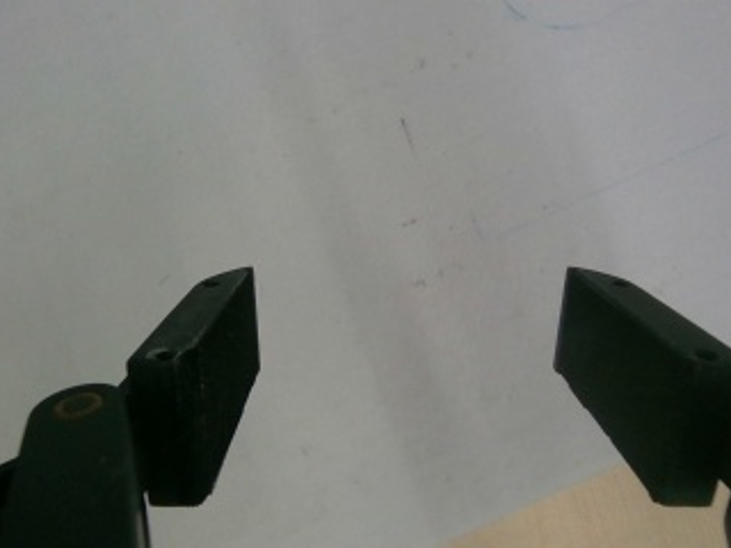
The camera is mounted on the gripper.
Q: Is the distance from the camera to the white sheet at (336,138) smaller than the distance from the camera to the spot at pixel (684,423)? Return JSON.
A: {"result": false}
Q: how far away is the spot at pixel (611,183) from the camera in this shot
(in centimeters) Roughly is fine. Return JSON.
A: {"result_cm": 23}
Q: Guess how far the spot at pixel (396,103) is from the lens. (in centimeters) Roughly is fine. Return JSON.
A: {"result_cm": 22}
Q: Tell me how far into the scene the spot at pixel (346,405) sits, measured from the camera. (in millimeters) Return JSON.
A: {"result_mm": 223}
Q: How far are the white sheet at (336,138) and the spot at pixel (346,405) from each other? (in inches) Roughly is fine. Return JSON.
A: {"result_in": 5}
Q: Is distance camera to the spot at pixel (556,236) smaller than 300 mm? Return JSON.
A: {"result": true}
